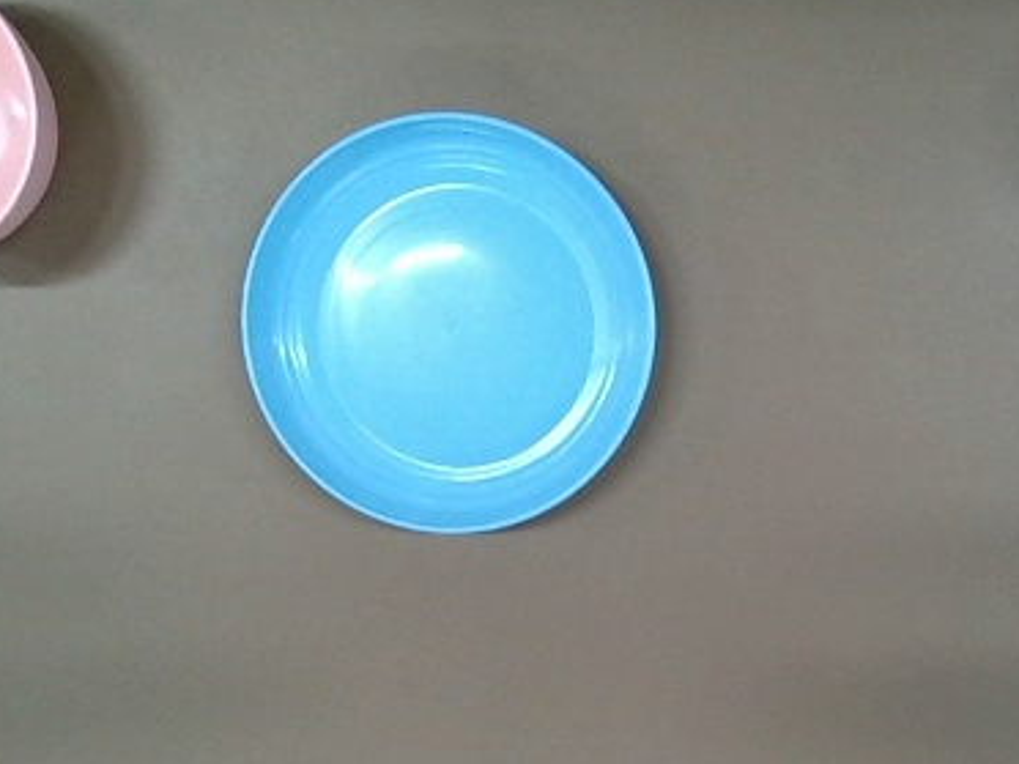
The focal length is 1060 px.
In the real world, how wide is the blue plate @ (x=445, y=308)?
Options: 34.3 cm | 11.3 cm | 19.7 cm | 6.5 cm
19.7 cm

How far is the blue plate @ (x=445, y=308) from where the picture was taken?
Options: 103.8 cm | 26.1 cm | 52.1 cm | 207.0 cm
52.1 cm

